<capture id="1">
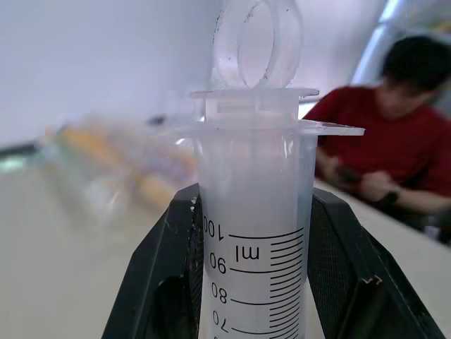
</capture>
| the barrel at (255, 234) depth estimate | 7.8 cm |
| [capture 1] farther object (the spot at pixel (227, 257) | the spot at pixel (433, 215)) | the spot at pixel (433, 215) |
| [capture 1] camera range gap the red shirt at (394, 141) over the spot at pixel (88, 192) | 50.3 cm |
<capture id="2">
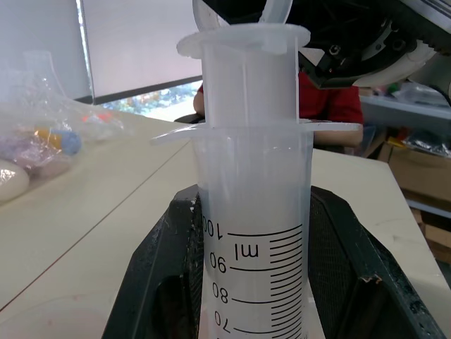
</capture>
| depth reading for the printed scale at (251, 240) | 7.8 cm |
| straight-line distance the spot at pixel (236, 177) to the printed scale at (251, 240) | 1.8 cm |
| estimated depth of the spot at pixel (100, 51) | 87.8 cm |
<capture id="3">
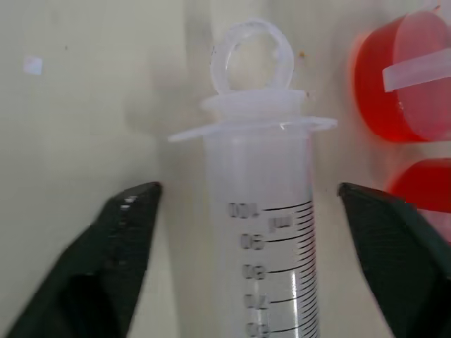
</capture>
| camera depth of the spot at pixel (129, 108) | 9.4 cm |
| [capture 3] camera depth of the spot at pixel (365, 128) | 14.6 cm |
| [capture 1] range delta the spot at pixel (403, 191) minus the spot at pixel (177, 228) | 86.6 cm |
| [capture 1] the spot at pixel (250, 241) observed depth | 7.9 cm |
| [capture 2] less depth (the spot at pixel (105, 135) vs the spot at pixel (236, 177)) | the spot at pixel (236, 177) |
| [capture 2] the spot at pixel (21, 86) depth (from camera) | 42.2 cm |
